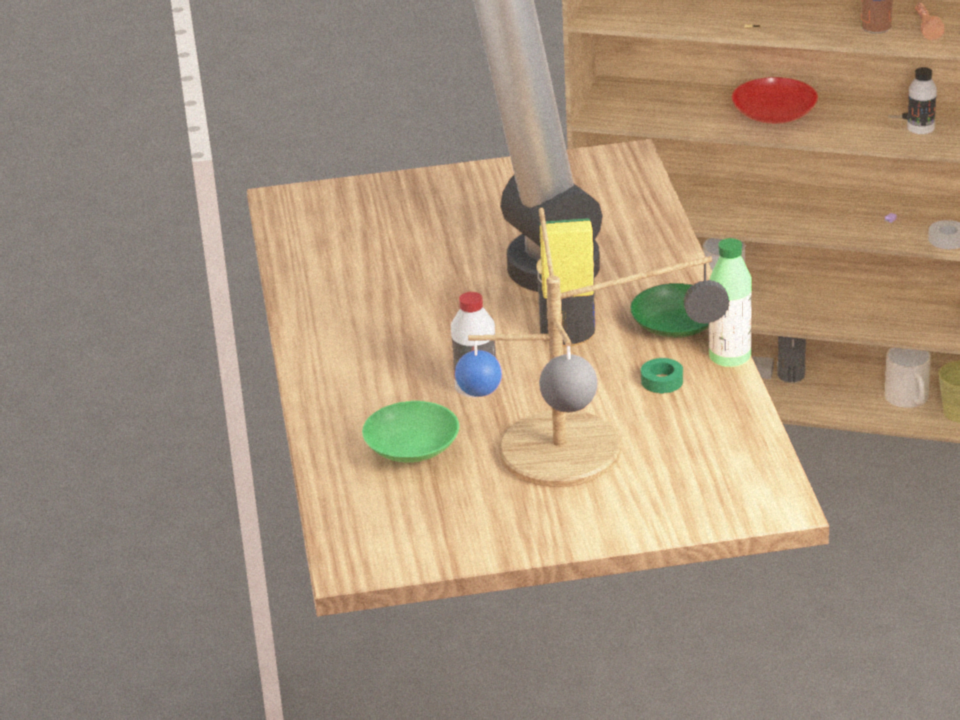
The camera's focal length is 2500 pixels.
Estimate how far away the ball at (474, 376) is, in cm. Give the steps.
Actual span ≈ 5.5 cm
Endpoints: (462, 390), (494, 357)
Apparent span = √((494 − 462)² + (390 − 357)²) = 46 px
Distance from the camera = focal length × actual span / apparent span = 2500 × 5.5 / 46 = 298.9 cm
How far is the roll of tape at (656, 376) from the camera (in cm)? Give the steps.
Actual span ≈ 5.4 cm
Endpoints: (641, 376), (683, 376)
Apparent span = 683 − 641 = 42 px
Distance from the camera = focal length × actual span / apparent span = 2500 × 5.4 / 42 = 321.4 cm
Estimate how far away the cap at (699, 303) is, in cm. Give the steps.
Actual span ≈ 5.4 cm
Endpoints: (685, 308), (727, 294)
Apparent span = √((727 − 685)² + (308 − 294)²) = 44 px
Distance from the camera = focal length × actual span / apparent span = 2500 × 5.4 / 44 = 306.8 cm
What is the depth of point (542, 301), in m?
3.282
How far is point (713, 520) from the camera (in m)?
2.976
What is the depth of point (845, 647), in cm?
418.1
